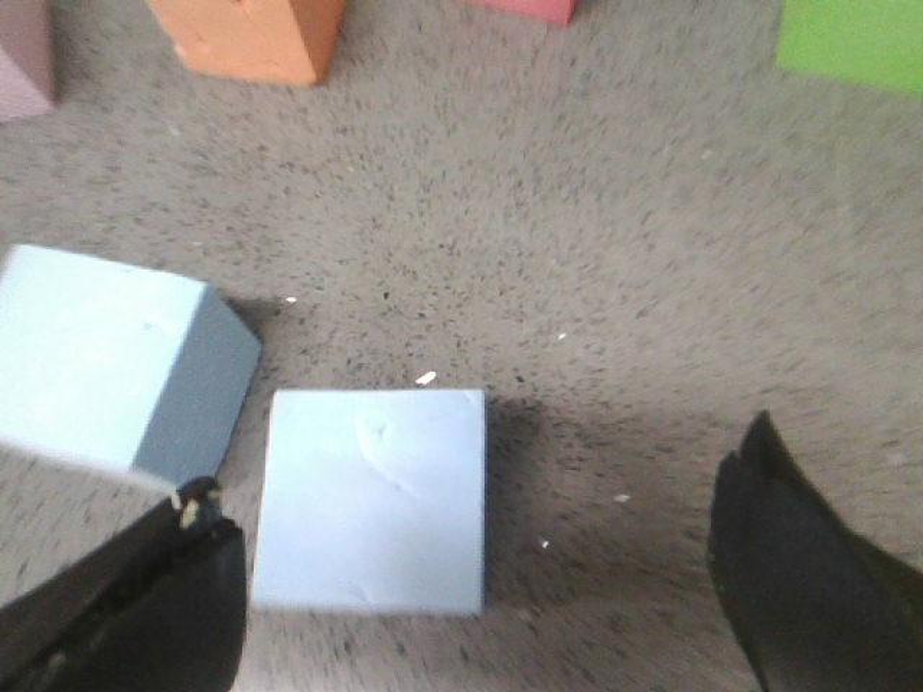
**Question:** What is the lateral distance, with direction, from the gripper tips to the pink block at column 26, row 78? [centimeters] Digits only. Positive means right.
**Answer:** -17.3

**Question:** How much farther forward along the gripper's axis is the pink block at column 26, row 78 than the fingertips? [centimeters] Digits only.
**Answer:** 20.5

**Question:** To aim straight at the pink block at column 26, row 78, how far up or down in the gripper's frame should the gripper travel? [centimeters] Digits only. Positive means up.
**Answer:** 6.6

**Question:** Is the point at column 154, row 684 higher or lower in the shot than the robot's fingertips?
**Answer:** lower

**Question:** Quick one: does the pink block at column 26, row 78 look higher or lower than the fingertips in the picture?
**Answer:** higher

